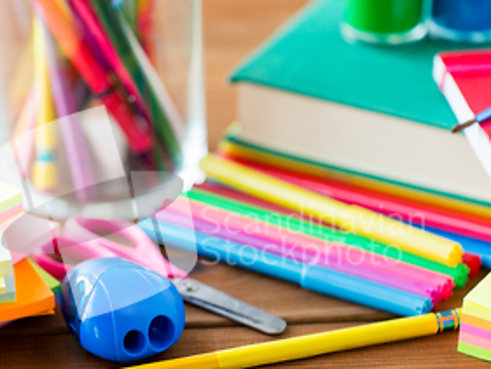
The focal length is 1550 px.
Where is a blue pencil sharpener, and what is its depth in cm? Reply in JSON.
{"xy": [121, 310], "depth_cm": 69.1}
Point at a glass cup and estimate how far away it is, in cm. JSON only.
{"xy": [95, 70], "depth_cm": 76.4}
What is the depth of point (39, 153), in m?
0.793
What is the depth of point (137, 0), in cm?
76.6
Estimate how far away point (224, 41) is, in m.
0.994
